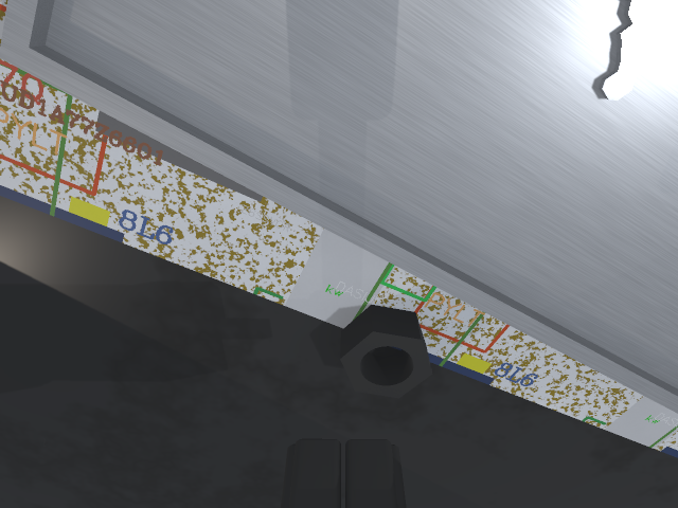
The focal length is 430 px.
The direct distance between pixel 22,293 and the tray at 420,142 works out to 6.6 inches.
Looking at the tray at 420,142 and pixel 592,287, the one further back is pixel 592,287.
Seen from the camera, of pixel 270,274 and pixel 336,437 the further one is pixel 336,437.
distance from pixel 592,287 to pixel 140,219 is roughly 6.7 inches
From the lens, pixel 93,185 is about 6.0 inches away.
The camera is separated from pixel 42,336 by 7.4 inches.
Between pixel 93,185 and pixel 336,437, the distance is 6.2 inches.
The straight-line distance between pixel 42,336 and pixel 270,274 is 4.2 inches.
